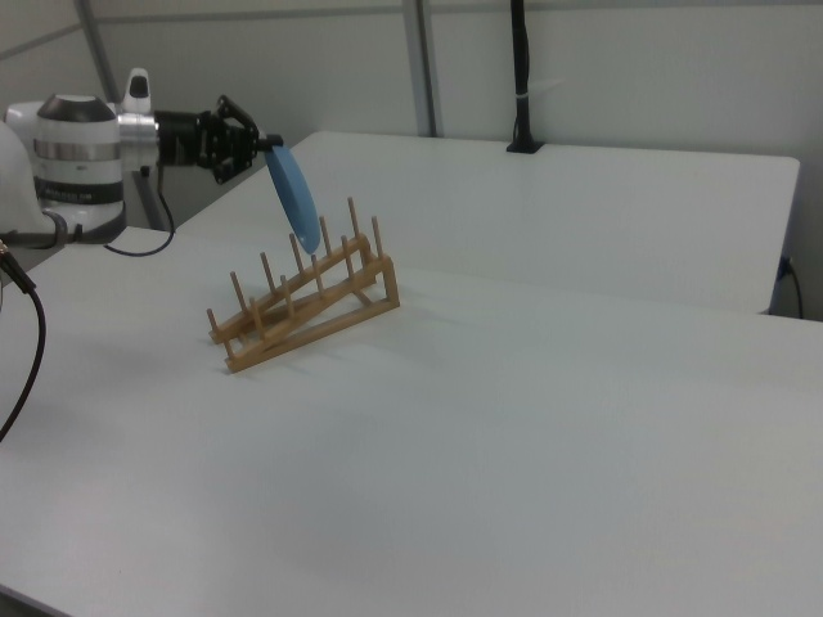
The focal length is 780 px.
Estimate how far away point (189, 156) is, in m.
1.078
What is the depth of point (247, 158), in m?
1.147
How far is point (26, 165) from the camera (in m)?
0.763
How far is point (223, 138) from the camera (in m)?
1.100
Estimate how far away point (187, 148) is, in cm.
107.0
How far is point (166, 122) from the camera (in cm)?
105.7
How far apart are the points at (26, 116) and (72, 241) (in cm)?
18.6
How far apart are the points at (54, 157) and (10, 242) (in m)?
0.164
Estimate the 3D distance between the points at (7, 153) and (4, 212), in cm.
6.2
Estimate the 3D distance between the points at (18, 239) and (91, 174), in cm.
16.1
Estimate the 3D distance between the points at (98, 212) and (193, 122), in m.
0.203
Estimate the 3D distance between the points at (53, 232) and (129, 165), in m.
0.217
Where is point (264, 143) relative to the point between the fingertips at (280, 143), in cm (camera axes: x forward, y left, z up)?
-2.3, 2.1, -0.5
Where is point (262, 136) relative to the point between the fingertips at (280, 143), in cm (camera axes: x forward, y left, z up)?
-2.6, 2.2, 0.4
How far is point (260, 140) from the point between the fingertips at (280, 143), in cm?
3.7
